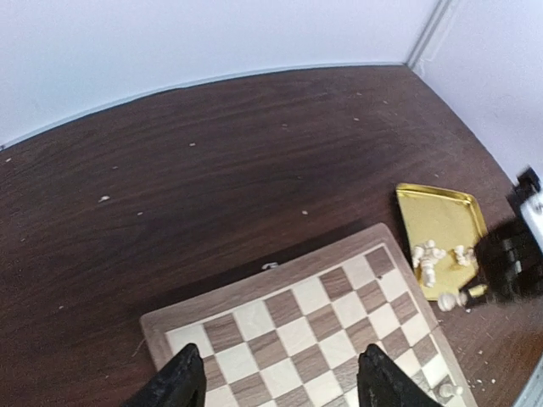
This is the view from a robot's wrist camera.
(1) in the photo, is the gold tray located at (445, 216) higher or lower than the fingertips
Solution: higher
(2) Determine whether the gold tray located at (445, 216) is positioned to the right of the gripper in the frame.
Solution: yes
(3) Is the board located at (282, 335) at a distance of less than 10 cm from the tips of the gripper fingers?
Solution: no
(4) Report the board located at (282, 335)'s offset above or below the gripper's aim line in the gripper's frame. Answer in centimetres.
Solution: down: 11.9
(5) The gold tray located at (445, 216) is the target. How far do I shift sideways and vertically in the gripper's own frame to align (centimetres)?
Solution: right: 25.7; down: 8.4
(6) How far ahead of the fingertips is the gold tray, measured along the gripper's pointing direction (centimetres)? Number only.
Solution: 30.0
